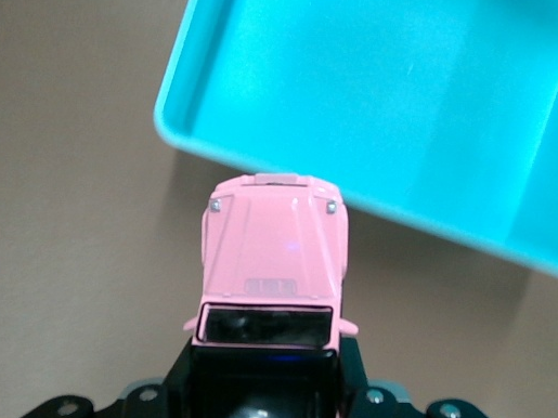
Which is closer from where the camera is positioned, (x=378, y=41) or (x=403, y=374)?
(x=378, y=41)

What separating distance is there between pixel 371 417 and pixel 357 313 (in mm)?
252

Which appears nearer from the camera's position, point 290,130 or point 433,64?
point 290,130

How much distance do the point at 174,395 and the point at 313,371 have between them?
42 millimetres

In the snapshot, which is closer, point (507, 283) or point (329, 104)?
point (329, 104)

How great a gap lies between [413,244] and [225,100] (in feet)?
0.639

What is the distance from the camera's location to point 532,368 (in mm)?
397

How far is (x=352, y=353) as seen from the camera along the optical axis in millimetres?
141

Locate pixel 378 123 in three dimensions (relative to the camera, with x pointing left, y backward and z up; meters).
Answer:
(-0.081, -0.337, 0.069)

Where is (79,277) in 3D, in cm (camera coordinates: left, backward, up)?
(14.0, -30.1, -4.8)

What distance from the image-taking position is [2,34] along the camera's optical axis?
277mm

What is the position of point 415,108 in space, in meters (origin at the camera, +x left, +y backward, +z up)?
(-0.114, -0.342, 0.084)

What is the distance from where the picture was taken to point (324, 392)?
13.1 centimetres

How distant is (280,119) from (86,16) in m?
0.147

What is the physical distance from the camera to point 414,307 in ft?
1.184

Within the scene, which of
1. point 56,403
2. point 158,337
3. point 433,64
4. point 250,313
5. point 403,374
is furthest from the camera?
point 403,374

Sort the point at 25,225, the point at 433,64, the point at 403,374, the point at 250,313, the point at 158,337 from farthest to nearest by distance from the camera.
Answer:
the point at 403,374
the point at 433,64
the point at 158,337
the point at 25,225
the point at 250,313

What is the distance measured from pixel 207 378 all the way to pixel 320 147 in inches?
8.90

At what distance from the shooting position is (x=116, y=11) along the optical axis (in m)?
0.289

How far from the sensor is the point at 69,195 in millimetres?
295

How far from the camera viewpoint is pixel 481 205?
365 mm

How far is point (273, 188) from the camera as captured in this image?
0.155m

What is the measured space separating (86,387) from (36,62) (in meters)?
0.228
